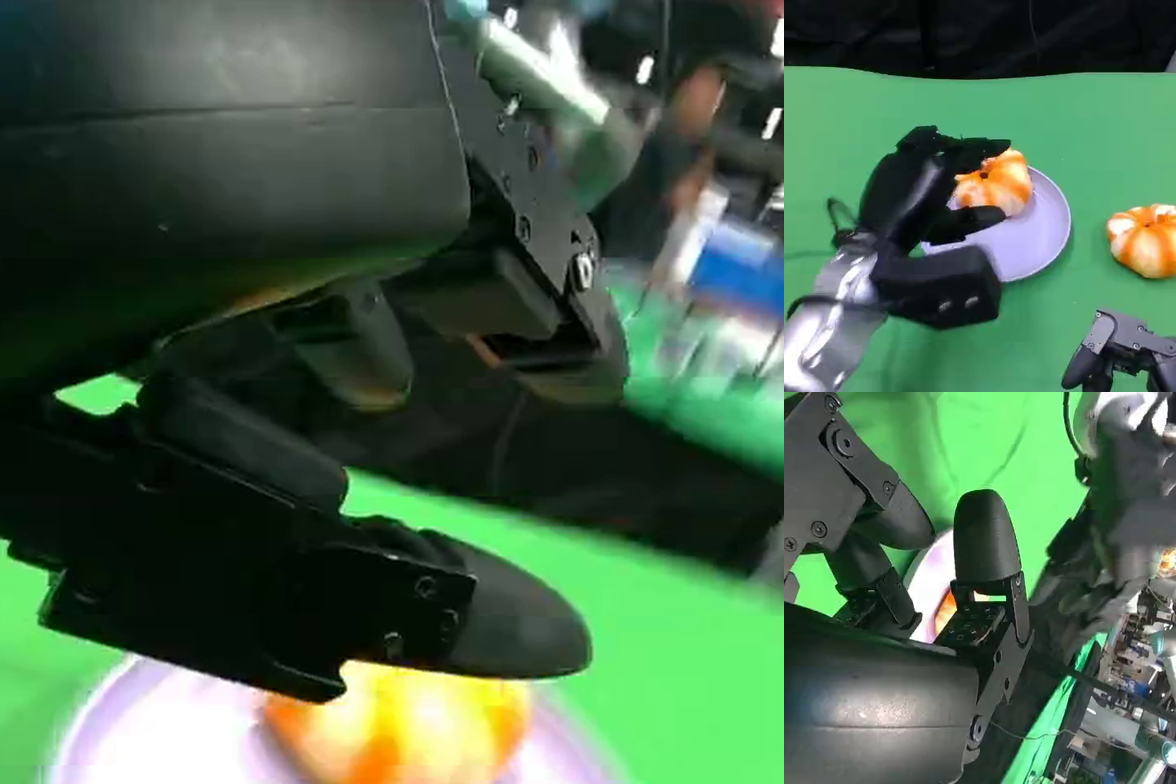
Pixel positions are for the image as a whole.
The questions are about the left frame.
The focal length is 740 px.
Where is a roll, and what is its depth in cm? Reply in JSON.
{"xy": [404, 734], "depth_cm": 24.8}
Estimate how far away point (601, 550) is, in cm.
53.9
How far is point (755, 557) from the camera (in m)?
0.962
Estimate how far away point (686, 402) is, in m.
0.910
